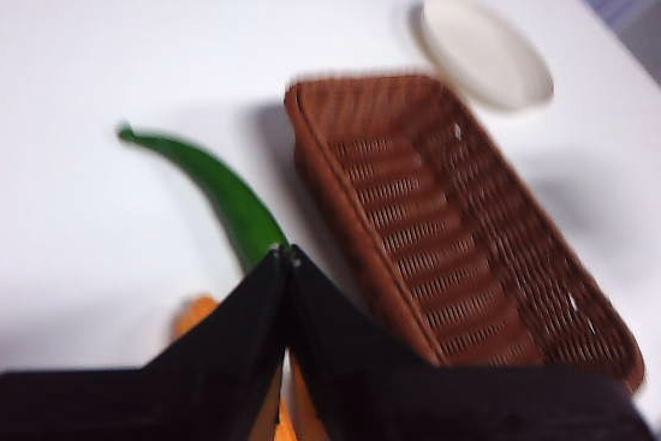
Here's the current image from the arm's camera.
Q1. Which way, and how far, should the hand shift sideways to be centered on the basket @ column 462, row 263 (cm)?
A1. Right: 14.2 cm.

Q2. Along the approach direction, how far is the basket @ column 462, row 263 past the fingertips (cm)?
A2. 26.6 cm.

